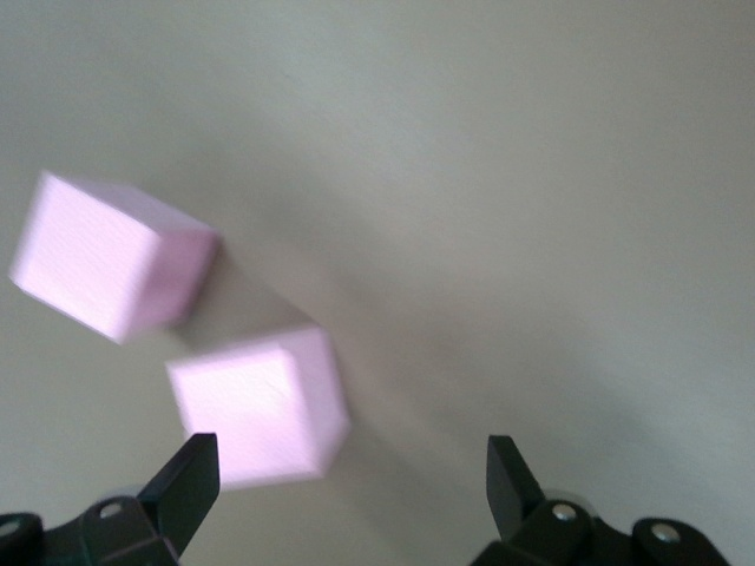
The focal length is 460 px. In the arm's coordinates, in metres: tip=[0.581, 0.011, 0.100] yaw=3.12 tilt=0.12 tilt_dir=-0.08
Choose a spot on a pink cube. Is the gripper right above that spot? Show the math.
Pink cube: pixel (266, 394)
Where the gripper would land: (386, 378)
Offset right in the picture ≈ -0.050 m
Offset up in the picture ≈ 0.009 m, after correcting for the viewing angle (in raw pixels, the point is below the landing spot)
Picture right, in the arm's axes = (cos(yaw), sin(yaw)) = (cos(3.12), sin(3.12)) = (-1.000, 0.022)
Picture up, in the arm's axes = (-sin(yaw), cos(yaw)) = (-0.022, -1.000)
Move = offset right × picture right + offset up × picture up = -0.050 × (-1.000, 0.022) + 0.009 × (-0.022, -1.000) = (0.050, -0.010) m
New position = tip + move = (0.581, 0.011) + (0.050, -0.010) = (0.631, 0.001) m
Distance to move = √(0.050² + (-0.010)²) = 0.051 m
Lined up (within 0.02 m)? 0.051 ≥ 0.02, so no
